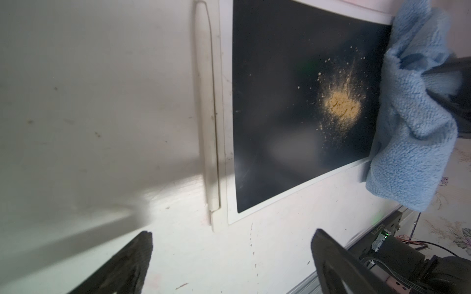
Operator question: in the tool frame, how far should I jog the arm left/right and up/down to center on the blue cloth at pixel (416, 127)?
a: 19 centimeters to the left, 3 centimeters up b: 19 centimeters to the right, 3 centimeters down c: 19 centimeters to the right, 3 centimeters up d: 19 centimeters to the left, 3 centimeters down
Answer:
c
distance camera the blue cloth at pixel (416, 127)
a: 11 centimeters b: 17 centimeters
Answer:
b
